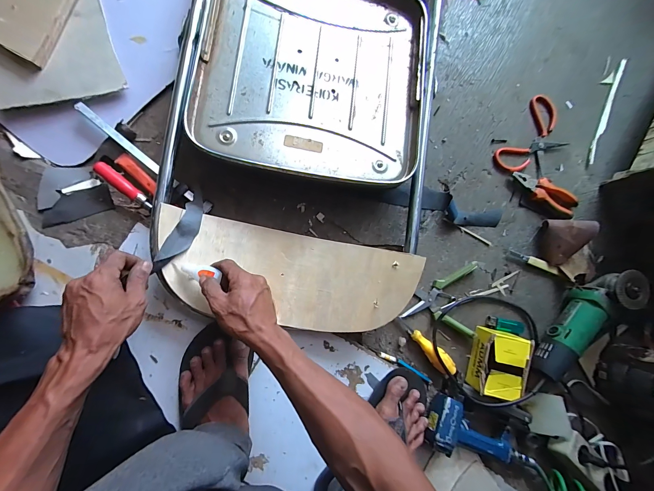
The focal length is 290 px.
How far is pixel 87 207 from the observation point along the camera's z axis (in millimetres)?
473

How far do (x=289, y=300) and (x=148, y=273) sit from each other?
213mm

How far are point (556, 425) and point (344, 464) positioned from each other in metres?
0.523

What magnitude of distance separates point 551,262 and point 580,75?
1.354 ft

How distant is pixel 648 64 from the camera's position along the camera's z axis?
0.611m

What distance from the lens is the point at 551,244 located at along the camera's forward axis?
22.39 inches

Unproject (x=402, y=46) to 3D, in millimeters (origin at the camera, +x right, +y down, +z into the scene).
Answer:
(138, -365, 526)

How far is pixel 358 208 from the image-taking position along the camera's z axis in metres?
0.547

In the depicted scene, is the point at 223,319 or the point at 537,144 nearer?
the point at 223,319

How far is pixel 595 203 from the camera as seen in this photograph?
59.7 cm

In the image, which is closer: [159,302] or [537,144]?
[159,302]

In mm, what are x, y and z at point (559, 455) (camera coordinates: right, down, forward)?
(452, 407, 557)

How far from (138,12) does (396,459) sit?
758 mm

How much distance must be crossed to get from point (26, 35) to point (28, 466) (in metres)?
0.588

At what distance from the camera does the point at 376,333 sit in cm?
55.0

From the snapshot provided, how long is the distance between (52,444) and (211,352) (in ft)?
0.682

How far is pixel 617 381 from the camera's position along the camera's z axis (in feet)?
1.862

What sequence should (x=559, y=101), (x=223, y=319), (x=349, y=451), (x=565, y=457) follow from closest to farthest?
(x=349, y=451), (x=223, y=319), (x=565, y=457), (x=559, y=101)

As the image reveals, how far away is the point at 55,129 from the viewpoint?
469mm

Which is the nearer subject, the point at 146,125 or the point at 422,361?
the point at 146,125

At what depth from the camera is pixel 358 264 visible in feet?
1.626

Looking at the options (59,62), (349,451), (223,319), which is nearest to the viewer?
(349,451)

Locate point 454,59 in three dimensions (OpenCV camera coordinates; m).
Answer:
(0.259, -0.377, 0.582)
